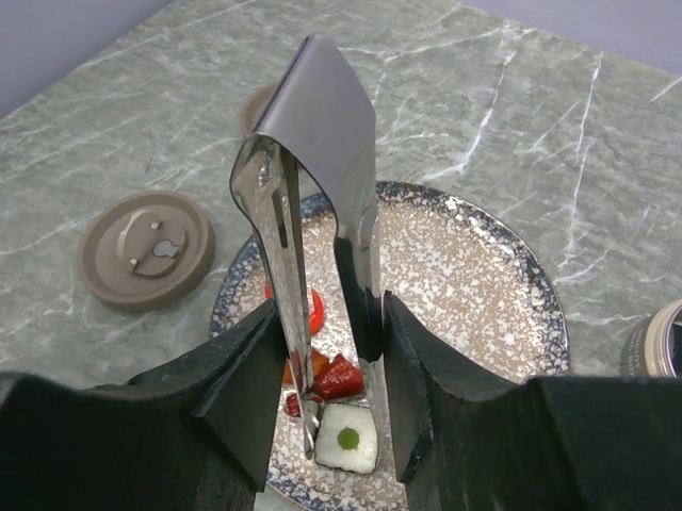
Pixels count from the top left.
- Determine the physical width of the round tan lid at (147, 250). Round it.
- 11 cm
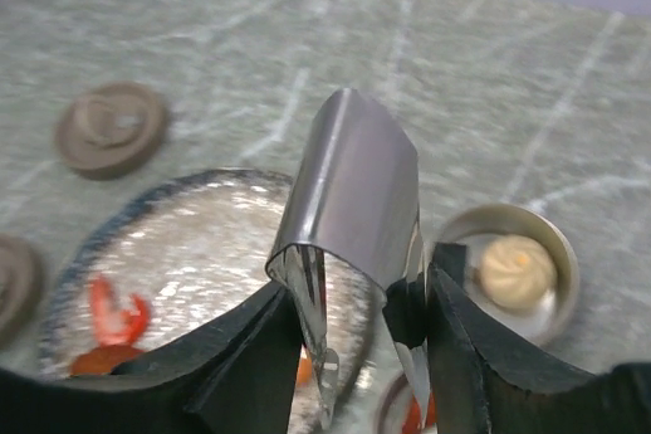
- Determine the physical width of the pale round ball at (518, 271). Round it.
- 6 cm
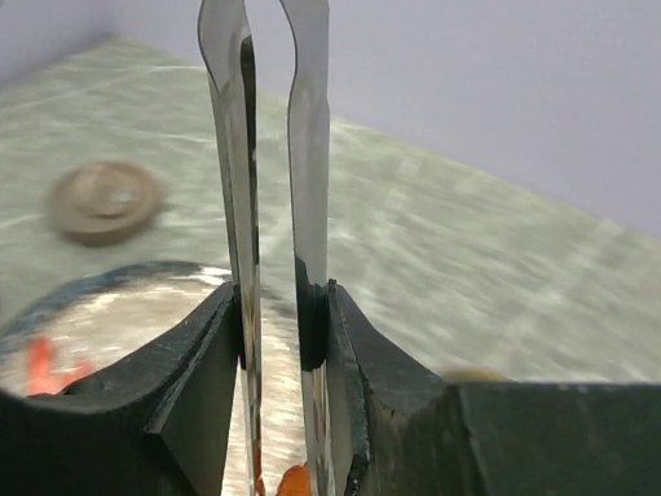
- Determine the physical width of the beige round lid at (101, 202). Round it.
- 11 cm
